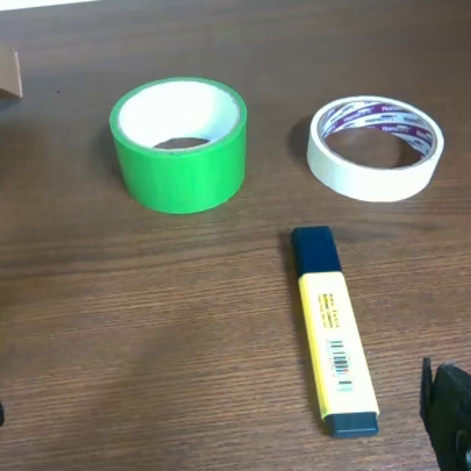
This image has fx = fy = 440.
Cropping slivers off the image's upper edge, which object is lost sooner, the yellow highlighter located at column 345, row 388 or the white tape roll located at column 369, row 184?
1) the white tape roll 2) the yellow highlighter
1)
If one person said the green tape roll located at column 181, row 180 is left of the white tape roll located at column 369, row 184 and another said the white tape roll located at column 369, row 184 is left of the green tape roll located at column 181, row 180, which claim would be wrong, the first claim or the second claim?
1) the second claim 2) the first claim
1)
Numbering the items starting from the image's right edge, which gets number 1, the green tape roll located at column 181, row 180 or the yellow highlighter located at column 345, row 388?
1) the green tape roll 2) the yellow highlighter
2)
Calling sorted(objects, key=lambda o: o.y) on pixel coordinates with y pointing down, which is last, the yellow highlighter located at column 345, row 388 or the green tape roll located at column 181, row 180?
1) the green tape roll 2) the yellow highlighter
2)
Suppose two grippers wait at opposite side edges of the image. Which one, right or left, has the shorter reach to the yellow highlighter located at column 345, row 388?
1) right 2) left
1)
